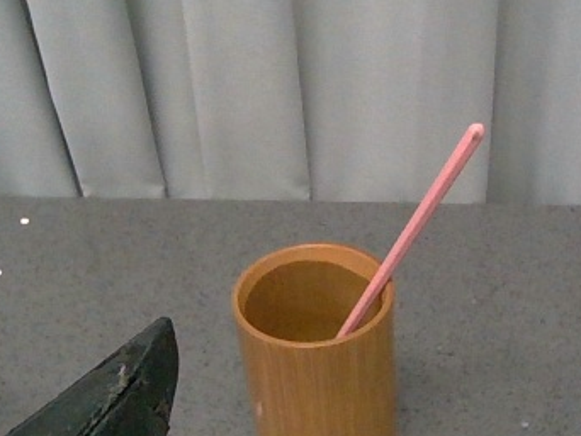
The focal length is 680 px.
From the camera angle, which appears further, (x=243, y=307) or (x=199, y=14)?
(x=199, y=14)

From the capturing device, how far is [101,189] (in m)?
0.68

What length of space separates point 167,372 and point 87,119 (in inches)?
22.22

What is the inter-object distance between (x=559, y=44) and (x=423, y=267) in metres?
0.23

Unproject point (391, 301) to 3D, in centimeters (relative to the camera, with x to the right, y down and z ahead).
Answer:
(4.9, 4.0, 32.7)

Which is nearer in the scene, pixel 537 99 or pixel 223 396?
pixel 223 396

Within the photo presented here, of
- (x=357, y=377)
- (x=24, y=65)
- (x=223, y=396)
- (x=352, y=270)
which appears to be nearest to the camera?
(x=357, y=377)

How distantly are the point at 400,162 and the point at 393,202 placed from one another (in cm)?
4.0

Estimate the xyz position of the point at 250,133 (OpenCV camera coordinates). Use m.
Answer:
(-0.034, -0.077, 0.617)

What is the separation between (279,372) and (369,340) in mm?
44

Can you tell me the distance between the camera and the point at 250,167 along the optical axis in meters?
0.64

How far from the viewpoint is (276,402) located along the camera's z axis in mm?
339

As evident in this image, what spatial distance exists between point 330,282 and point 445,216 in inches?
10.50

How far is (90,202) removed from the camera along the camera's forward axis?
674mm

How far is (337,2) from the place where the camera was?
1.826 feet

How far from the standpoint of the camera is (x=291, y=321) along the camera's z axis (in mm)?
388

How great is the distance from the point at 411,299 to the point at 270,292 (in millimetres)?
186

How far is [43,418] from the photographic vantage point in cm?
8.2

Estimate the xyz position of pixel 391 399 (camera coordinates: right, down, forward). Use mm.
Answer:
(55, 98, 366)

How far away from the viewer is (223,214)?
640 mm

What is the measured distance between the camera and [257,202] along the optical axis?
0.65m

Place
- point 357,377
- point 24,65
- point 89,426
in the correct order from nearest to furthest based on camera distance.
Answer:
1. point 89,426
2. point 357,377
3. point 24,65

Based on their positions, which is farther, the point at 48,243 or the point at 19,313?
the point at 48,243
